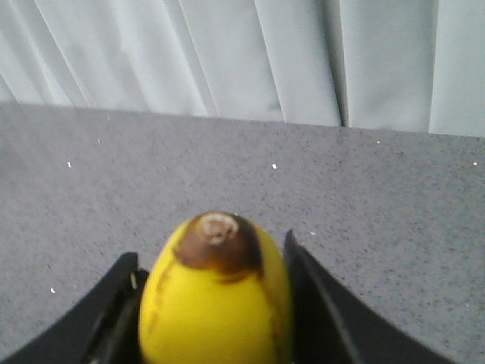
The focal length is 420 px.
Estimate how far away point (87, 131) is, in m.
0.787
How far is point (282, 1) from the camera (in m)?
0.504
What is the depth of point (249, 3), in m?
0.536
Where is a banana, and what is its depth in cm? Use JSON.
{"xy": [217, 309], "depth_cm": 7.8}
